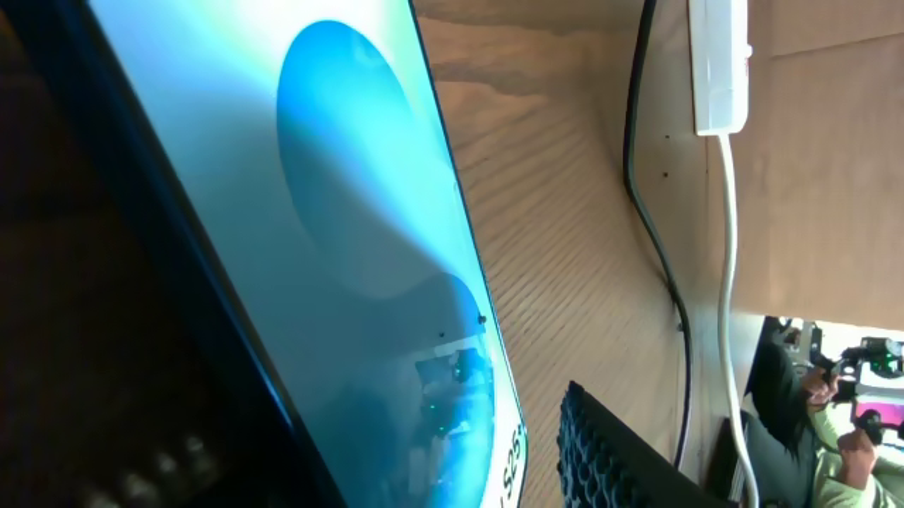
Operator: What's the approach distance from the fingertips to the white adapter at (721, 50)? Tell me briefly.
Robot: Something like 0.247 meters.
Operator: How far are the tips of the gripper jaws from the phone at (280, 85)? Answer in a sentence.
Robot: The phone at (280, 85) is 0.070 meters away.
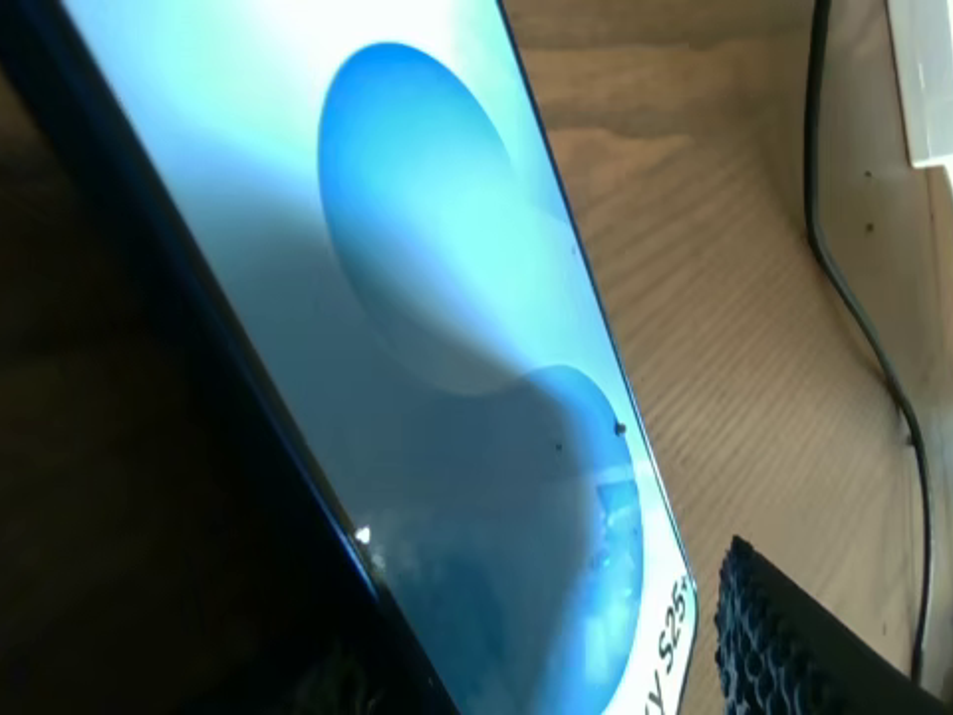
Operator: What's the approach distance from the fingertips to the phone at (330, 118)? Tell me briefly.
Robot: Something like 0.012 meters.
Operator: How far are the tips of the gripper jaws from the white adapter at (934, 32)? Answer in a sentence.
Robot: The white adapter at (934, 32) is 0.307 meters away.
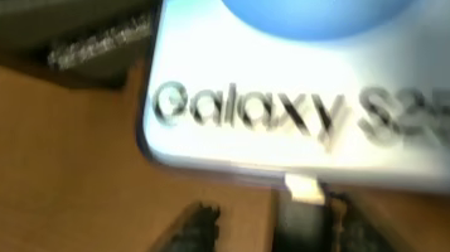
Operator: How far are the tips of the gripper jaws from the phone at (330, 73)? Answer in a sentence.
Robot: The phone is 0.044 meters away.
